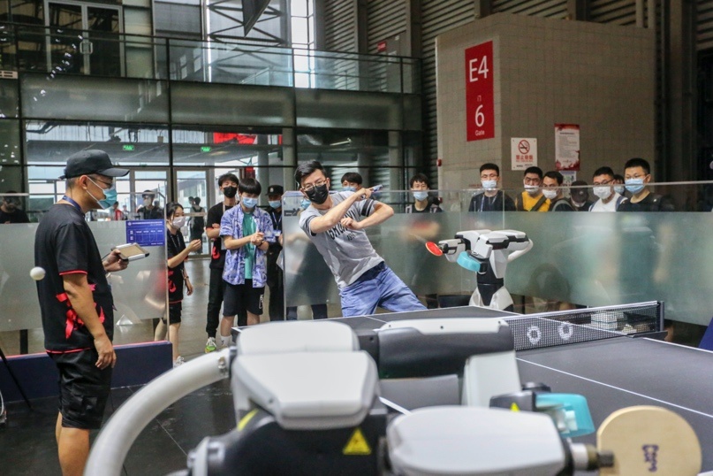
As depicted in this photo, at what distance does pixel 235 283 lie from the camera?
6.31m

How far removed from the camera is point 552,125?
32.7ft

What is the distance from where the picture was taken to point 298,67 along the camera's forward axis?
14305 millimetres

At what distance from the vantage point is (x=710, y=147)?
33.9 feet

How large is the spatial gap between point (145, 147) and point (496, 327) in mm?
13071

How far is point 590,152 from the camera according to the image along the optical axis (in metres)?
10.1

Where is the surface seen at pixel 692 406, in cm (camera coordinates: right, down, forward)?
(94, 47, 199)

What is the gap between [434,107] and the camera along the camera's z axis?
50.0ft

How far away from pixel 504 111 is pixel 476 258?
4.65 m

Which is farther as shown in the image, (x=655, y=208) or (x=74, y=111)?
(x=74, y=111)

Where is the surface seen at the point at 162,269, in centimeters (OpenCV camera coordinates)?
(-158, 25, 580)

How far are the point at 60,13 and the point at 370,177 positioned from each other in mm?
7084

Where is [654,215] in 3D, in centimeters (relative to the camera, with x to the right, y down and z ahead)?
(223, -17, 535)

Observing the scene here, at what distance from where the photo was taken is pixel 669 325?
5.31 meters

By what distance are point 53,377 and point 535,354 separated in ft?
13.3

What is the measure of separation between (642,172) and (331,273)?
9.07 ft

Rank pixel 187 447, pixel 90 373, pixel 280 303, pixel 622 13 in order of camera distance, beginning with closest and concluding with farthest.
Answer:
1. pixel 90 373
2. pixel 187 447
3. pixel 280 303
4. pixel 622 13

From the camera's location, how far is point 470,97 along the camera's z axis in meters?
10.0

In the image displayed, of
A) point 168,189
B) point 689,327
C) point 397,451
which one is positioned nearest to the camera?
point 397,451

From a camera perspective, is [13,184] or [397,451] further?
[13,184]

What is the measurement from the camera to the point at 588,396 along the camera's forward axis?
2.07 metres

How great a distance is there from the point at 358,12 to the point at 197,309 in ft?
31.7

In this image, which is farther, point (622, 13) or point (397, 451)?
point (622, 13)
